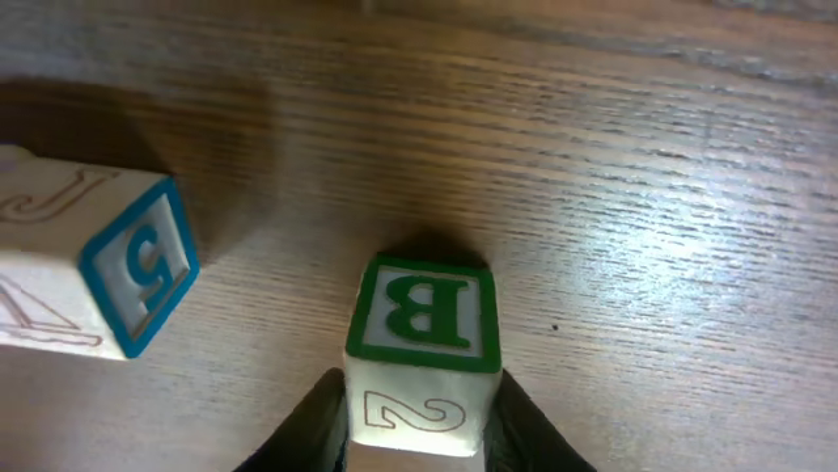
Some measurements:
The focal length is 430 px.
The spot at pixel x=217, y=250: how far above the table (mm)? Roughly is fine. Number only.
0
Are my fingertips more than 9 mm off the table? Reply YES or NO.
YES
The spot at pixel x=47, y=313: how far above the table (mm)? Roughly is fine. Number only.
31
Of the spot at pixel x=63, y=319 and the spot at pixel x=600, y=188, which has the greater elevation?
spot at pixel x=63, y=319
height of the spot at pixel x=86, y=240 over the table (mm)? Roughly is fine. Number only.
26
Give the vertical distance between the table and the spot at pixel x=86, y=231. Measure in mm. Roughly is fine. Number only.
23
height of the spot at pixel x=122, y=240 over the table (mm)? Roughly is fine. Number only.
20
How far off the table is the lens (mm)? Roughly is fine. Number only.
77
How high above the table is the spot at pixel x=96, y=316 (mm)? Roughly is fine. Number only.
31
